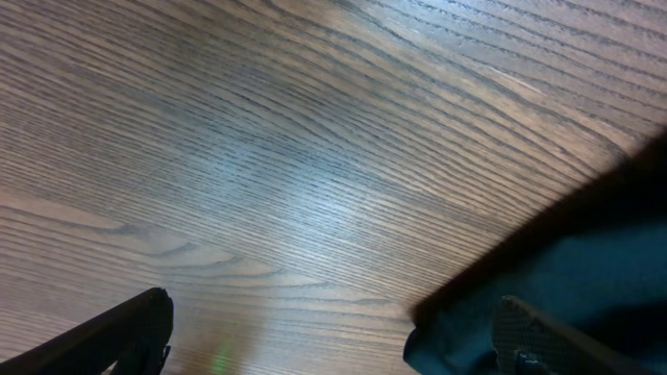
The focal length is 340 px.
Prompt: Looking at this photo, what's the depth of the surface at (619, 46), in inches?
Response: roughly 5.9 inches

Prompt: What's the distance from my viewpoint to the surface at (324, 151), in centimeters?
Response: roughly 17.9 centimeters

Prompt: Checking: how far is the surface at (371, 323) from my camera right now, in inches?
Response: roughly 10.3 inches

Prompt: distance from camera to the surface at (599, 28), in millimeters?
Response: roughly 145 millimeters

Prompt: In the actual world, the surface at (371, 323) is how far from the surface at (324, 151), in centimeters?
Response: roughly 15.2 centimeters

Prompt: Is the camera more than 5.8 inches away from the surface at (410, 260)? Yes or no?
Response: yes

